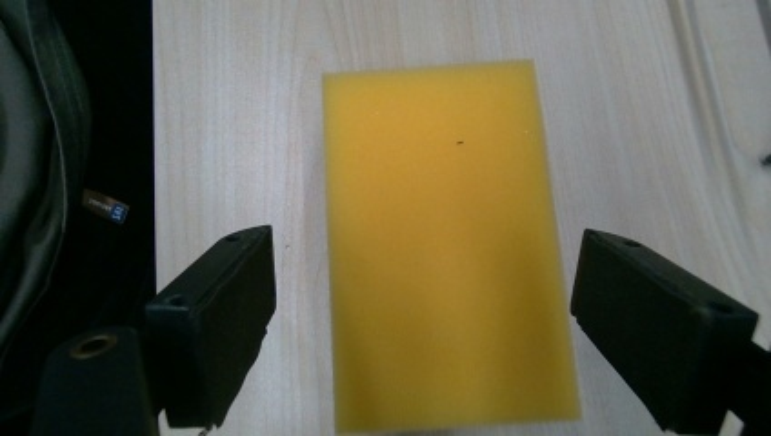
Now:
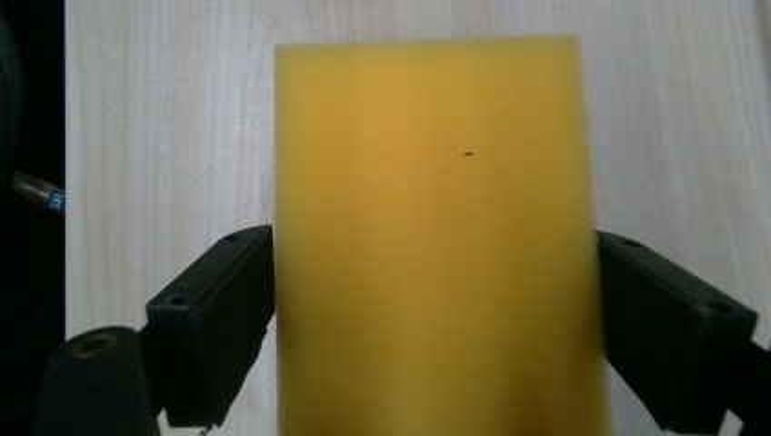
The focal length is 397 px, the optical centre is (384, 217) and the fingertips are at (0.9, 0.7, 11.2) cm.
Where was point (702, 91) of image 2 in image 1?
[638, 97]
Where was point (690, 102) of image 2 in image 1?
[629, 106]
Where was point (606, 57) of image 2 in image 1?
[564, 74]
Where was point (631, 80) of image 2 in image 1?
[584, 91]
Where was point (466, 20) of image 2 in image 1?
[456, 51]
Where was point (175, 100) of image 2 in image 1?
[237, 117]
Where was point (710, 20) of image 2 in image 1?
[641, 45]
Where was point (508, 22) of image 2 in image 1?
[488, 51]
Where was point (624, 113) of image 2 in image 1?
[580, 116]
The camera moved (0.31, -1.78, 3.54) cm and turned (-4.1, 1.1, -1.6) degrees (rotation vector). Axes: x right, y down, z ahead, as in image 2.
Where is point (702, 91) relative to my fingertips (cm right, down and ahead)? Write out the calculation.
In image 1: (638, 97)
Lens distortion: small
Without the rotation = (638, 97) rotated by (4.1, -1.1, 1.6) degrees = (637, 74)
Parallax in x = 637 - 702 = -65 px
Pixels from centre = 637 - 384 = 253 px
Depth = (focal length * move right - pixels from centre * move ahead) / parallax = (397 * 0.31 - 253 * 3.54) / (-65) = (123.07 - 895.62) / (-65) = -772.55 / (-65) = 11.9 cm
Right of the camera = (x - centre x) * depth / focal length = (702 - 384) * 11.9 / 397 = 9.5 cm
Down from the camera = (y - centre y) * depth / focal length = (91 - 217) * 11.9 / 397 = -3.8 cm
Offset = (right, down, depth) - fingertips = (9.5, -3.8, 11.9) - (0.9, 0.7, 11.2) = (8.6, -4.5, 0.7) cm
Would closing now pinch that exact spot? no
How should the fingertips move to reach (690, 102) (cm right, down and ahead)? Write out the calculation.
In image 1: (629, 106)
Lens distortion: small
Without the rotation = (629, 106) rotated by (4.1, -1.1, 1.6) degrees = (627, 83)
Parallax in x = 627 - 690 = -63 px
Pixels from centre = 627 - 384 = 243 px
Depth = (focal length * move right - pixels from centre * move ahead) / parallax = (397 * 0.31 - 243 * 3.54) / (-63) = (123.07 - 860.22) / (-63) = -737.15 / (-63) = 11.7 cm
Right of the camera = (x - centre x) * depth / focal length = (690 - 384) * 11.7 / 397 = 9.0 cm
Down from the camera = (y - centre y) * depth / focal length = (102 - 217) * 11.7 / 397 = -3.4 cm
Offset = (right, down, depth) - fingertips = (9.0, -3.4, 11.7) - (0.9, 0.7, 11.2) = (8.1, -4.1, 0.5) cm
Would closing now pinch that exact spot? no
